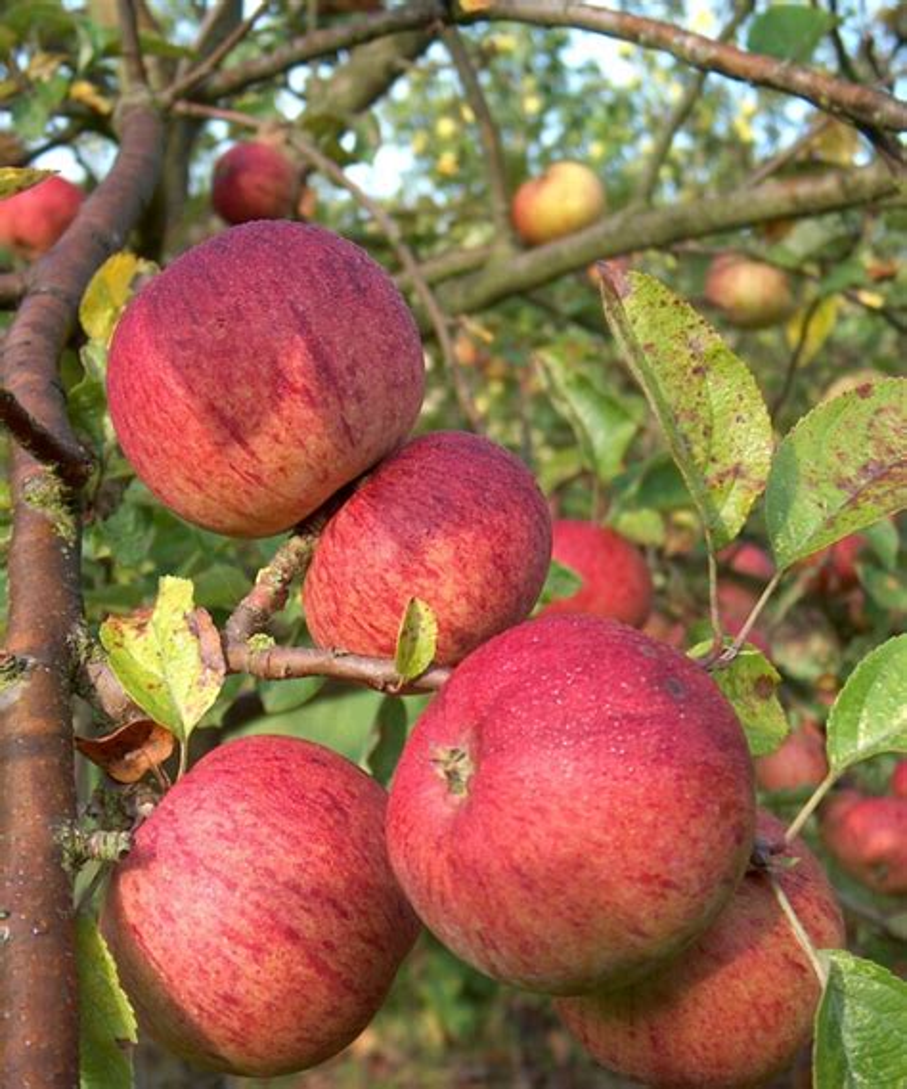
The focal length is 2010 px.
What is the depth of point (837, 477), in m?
0.45
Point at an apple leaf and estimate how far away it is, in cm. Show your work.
Pixel: (693, 399)
Opposite edges: (632, 272), (749, 511)
Span in pixels = sqrt((749 - 632)^2 + (511 - 272)^2) = 266 px
Physical span: about 5.9 cm
Depth = focal length * physical span / span in pixels = 2010 * 5.9 / 266 = 44.6 cm
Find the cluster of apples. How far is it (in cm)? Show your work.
Pixel: (492, 772)
Opposite edges: (178, 259), (645, 1078)
Span in pixels = sqrt((645 - 178)^2 + (1078 - 259)^2) = 943 px
Physical span: about 19.7 cm
Depth = focal length * physical span / span in pixels = 2010 * 19.7 / 943 = 42.0 cm
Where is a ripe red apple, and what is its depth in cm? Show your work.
Pixel: (571, 804)
Opposite edges: (486, 973), (659, 644)
Span in pixels = sqrt((659 - 486)^2 + (973 - 644)^2) = 372 px
Physical span: about 7.1 cm
Depth = focal length * physical span / span in pixels = 2010 * 7.1 / 372 = 38.4 cm
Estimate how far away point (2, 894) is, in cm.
39.0
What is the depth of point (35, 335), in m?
0.54
